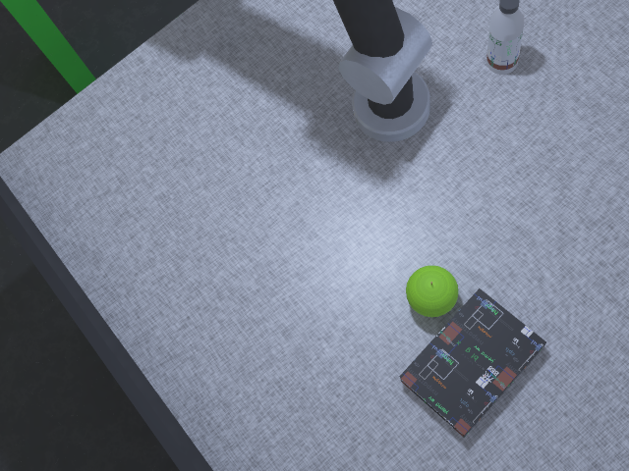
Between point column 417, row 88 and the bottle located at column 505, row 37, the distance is 0.17 m.
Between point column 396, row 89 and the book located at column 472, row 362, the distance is 0.43 m.
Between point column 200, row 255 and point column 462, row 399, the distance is 0.50 m.
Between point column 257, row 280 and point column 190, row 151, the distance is 0.28 m.
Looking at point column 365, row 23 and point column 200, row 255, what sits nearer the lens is point column 365, row 23.
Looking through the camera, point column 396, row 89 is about 1.26 m away.
